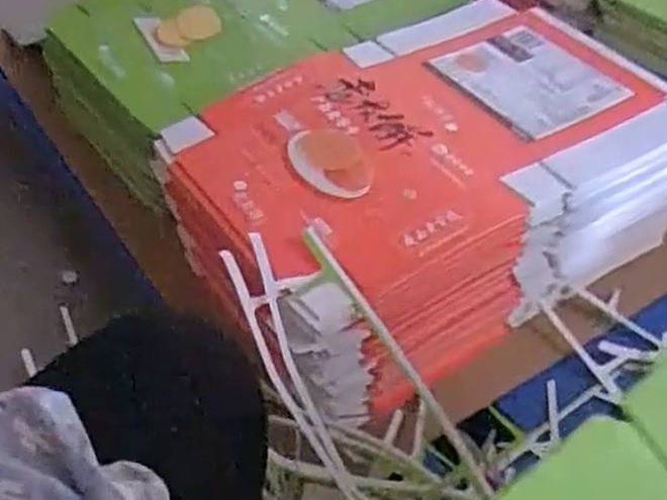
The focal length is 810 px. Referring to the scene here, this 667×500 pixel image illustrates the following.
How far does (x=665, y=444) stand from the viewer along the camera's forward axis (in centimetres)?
30.8

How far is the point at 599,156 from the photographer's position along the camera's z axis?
0.772m

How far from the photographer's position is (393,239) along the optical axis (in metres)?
0.696

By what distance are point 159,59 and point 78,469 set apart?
2.397ft

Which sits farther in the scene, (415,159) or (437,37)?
(437,37)

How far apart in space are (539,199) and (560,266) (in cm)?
11.9

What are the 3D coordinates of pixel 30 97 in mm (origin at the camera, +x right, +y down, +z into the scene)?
(-459, -232, 1179)

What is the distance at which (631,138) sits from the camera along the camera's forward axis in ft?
2.570

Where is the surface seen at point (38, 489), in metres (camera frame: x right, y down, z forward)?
(-0.116, 0.094, 0.310)

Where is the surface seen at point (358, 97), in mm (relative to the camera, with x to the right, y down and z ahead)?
(24, -157, 831)

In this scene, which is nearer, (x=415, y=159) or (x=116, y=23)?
(x=415, y=159)

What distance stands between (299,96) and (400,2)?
0.285 m

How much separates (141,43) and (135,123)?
121mm

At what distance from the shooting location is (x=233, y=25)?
950 mm

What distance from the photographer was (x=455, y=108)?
2.715ft

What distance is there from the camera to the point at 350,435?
69.8cm

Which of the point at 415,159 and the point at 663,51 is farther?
the point at 663,51

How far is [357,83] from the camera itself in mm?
850

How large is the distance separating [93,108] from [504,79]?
498 millimetres

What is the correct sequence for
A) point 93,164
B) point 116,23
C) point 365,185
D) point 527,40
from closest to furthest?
1. point 365,185
2. point 527,40
3. point 116,23
4. point 93,164

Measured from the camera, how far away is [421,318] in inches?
29.00

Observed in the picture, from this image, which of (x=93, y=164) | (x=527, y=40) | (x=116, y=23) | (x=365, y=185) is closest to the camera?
(x=365, y=185)

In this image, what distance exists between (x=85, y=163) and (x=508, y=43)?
0.595 meters
